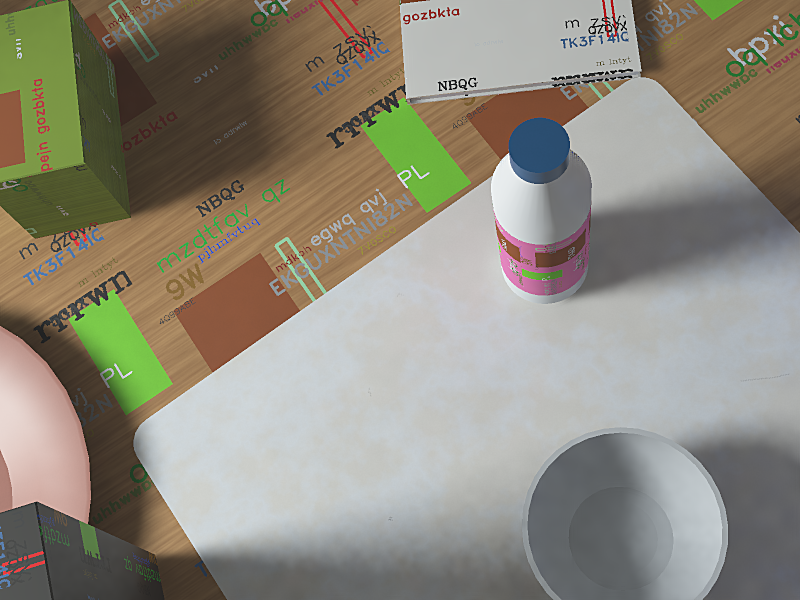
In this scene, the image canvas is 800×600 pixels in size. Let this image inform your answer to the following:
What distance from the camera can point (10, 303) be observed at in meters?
0.789

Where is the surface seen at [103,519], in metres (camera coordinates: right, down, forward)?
(-0.177, 0.131, 0.734)

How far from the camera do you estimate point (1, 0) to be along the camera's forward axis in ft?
2.855

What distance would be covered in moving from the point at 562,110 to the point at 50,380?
0.360 m

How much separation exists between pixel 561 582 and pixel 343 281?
0.227 metres

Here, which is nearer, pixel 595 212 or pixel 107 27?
pixel 595 212

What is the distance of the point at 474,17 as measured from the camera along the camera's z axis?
80.6cm

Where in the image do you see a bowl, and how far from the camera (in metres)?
(624, 520), 0.690 metres

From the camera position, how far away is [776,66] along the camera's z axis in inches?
30.58

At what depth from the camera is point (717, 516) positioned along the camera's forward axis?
0.651 metres

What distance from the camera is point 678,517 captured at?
68.2 cm

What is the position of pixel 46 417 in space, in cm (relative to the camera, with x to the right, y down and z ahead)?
(-21.3, 7.1, 74.2)

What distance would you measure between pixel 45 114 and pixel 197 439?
21.5 cm

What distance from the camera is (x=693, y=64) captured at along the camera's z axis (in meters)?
0.785

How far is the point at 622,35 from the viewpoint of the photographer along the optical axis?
78.8 centimetres

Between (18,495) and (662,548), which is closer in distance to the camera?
(662,548)

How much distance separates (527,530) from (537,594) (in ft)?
0.174

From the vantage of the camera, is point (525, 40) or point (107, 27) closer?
point (525, 40)
